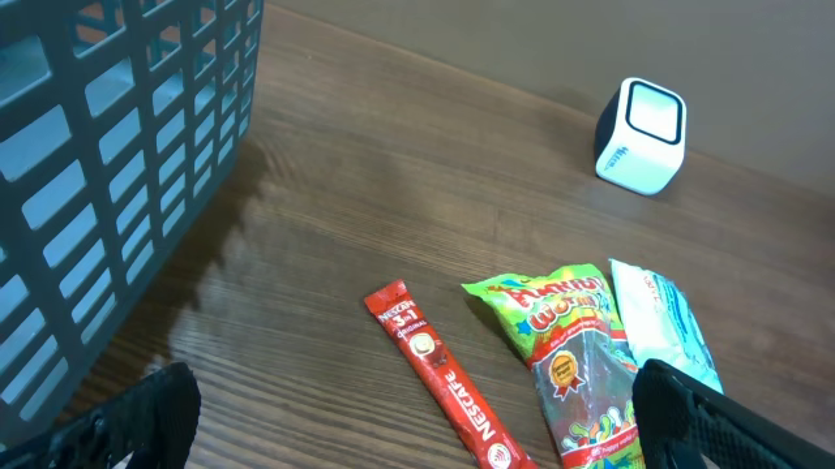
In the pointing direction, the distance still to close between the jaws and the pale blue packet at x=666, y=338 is 18.7 cm.
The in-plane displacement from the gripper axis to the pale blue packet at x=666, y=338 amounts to 19.2 cm right and 14.3 cm down.
